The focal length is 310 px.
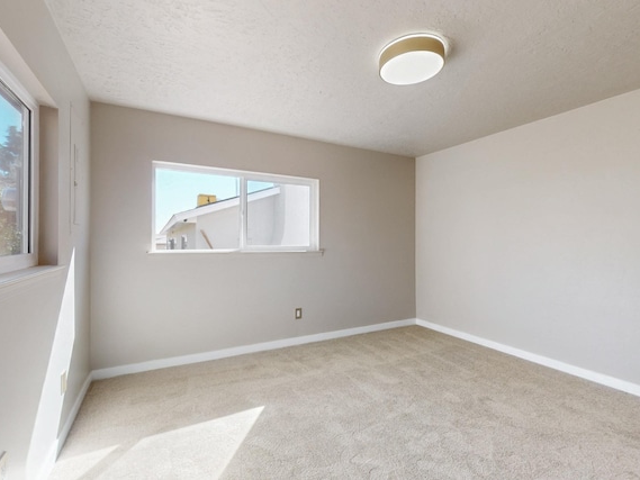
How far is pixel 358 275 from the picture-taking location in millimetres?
3909

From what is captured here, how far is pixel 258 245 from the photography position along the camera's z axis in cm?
335

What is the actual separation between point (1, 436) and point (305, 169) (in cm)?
306

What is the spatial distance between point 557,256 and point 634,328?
0.74m

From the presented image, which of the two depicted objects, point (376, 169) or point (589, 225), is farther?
point (376, 169)

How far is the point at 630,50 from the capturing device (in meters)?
1.96

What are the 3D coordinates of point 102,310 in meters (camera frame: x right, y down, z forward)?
(-1.85, 0.60, 2.56)

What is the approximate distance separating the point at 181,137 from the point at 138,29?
121 cm

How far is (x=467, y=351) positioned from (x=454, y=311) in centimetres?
61

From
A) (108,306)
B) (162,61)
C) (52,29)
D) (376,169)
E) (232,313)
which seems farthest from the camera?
(376,169)

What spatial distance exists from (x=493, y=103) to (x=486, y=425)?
2461 millimetres

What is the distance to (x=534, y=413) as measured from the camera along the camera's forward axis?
2.15m

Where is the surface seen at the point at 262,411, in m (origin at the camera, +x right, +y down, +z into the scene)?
(-0.40, 1.18, 2.10)

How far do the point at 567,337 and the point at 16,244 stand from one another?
4.00 m

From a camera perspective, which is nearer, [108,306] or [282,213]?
[108,306]

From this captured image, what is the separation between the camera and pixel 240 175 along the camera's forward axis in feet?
10.5

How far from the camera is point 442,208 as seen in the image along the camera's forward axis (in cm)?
403

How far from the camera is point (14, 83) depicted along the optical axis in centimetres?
129

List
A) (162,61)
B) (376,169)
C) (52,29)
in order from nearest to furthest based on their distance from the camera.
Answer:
1. (52,29)
2. (162,61)
3. (376,169)

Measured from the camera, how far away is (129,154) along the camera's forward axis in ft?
8.70

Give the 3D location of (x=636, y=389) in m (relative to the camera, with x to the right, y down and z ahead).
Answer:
(2.40, 1.14, 2.46)

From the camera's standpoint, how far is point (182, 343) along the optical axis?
2.87 meters
